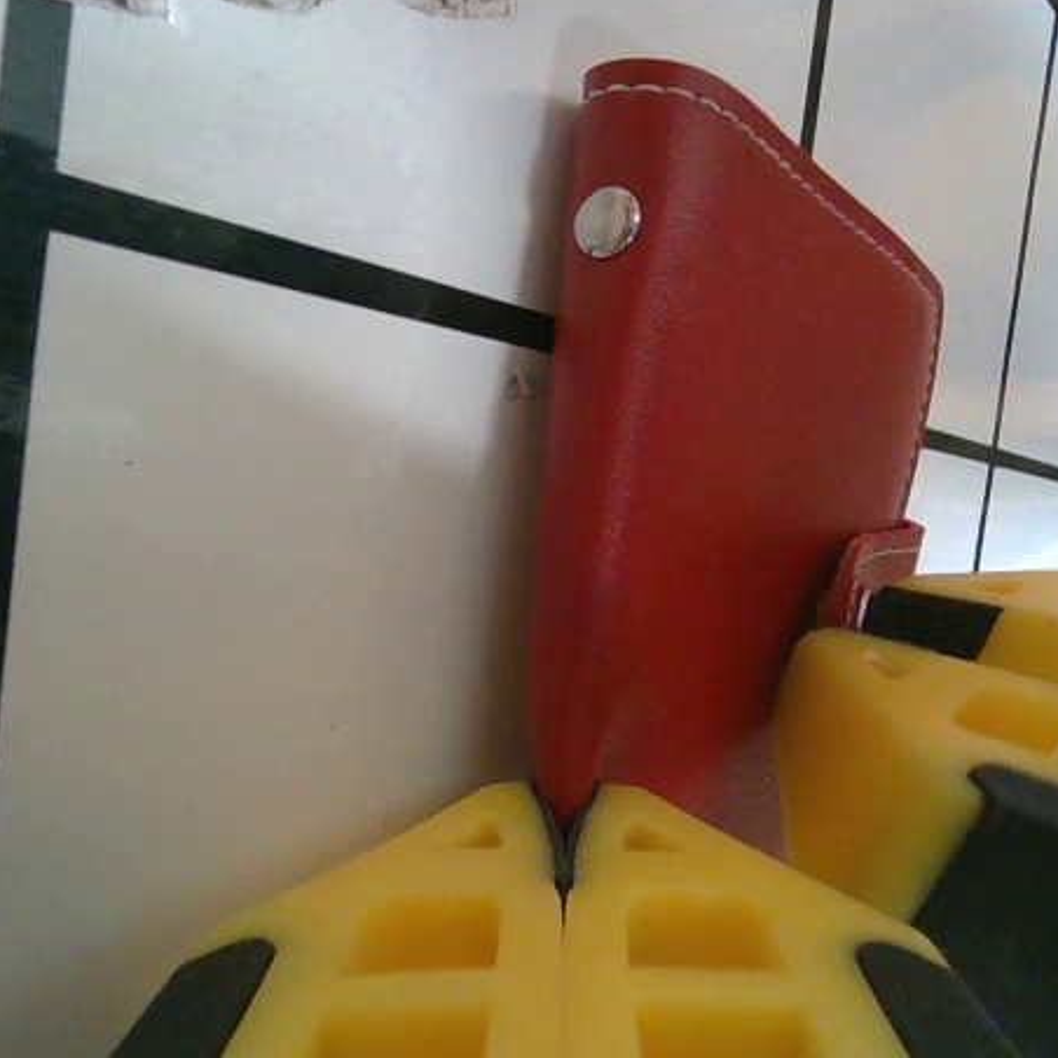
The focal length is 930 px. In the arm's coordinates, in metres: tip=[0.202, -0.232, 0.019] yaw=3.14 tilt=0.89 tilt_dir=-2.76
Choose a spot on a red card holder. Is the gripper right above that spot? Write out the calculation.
Red card holder: at (745, 349)
Spot straight below the gripper: (487, 803)
Gap right in the picture ≈ 0.026 m
Gap up in the picture ≈ 0.048 m
Picture right, in the arm's axes = (cos(yaw), sin(yaw)) = (cos(3.14), sin(3.14)) = (-1.000, 0.002)
Picture up, in the arm's axes = (-sin(yaw), cos(yaw)) = (-0.002, -1.000)
Move = gap right · picture right + gap up · picture up = 0.026 · (-1.000, 0.002) + 0.048 · (-0.002, -1.000) = (-0.026, -0.048) m
Goal = tip + move = (0.202, -0.232) + (-0.026, -0.048) = (0.176, -0.280) m
Length of the move = √((-0.026)² + (-0.048)²) = 0.055 m
Lined up (within 0.02 m)? 0.055 ≥ 0.02, so no
